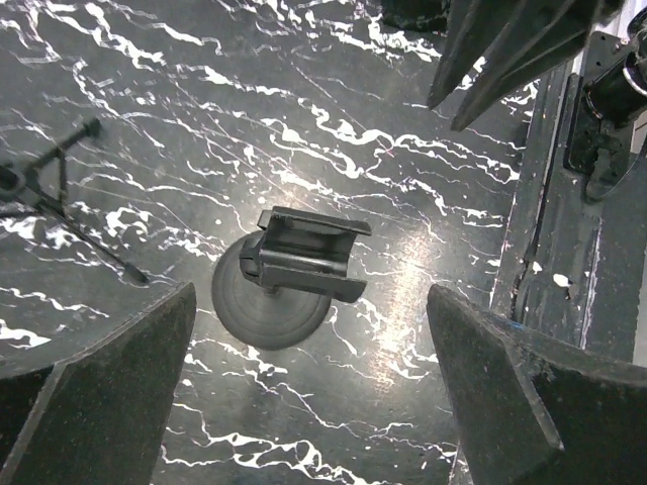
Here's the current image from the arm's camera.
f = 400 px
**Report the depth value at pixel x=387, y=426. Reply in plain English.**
Maybe 367 mm.

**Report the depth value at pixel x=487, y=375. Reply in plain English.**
Maybe 98 mm.

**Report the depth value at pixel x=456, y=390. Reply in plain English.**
Maybe 119 mm.

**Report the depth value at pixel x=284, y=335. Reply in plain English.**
Maybe 379 mm.

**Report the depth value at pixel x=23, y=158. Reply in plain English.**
Maybe 400 mm.

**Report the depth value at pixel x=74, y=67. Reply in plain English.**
Maybe 429 mm.

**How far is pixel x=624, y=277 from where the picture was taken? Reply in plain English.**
About 421 mm.

